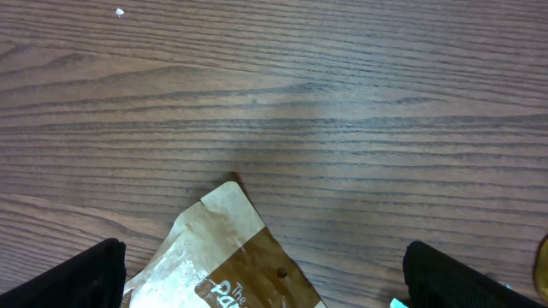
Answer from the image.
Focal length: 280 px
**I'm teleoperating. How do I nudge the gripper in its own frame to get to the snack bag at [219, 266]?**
Left by 35 millimetres; down by 74 millimetres; forward by 64 millimetres

